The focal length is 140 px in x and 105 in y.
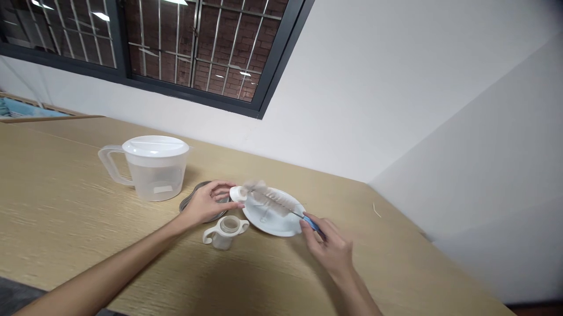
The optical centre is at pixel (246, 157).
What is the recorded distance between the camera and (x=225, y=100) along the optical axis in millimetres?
767

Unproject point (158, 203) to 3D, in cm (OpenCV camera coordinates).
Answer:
(-24.9, 17.3, 38.6)

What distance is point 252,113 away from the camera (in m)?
0.771

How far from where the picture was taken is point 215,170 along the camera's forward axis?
580 millimetres

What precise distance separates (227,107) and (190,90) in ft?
0.779

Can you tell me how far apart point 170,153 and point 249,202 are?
292 mm

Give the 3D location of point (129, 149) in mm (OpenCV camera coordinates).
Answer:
(-257, -24, 298)

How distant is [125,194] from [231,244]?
0.349 m

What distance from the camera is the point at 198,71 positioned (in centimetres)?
150.1

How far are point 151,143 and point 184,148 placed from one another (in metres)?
0.070

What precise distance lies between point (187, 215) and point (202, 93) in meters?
0.804

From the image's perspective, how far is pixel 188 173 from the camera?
535 millimetres

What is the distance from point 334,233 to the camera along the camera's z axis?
254 mm

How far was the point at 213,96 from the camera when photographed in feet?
2.494

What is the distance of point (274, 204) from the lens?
0.984ft

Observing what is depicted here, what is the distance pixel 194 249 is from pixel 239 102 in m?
0.819

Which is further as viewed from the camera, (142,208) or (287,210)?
(142,208)

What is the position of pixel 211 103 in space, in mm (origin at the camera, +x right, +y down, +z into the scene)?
(-202, -409, 778)

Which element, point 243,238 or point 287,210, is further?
point 243,238

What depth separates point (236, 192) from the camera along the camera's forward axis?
0.297 metres
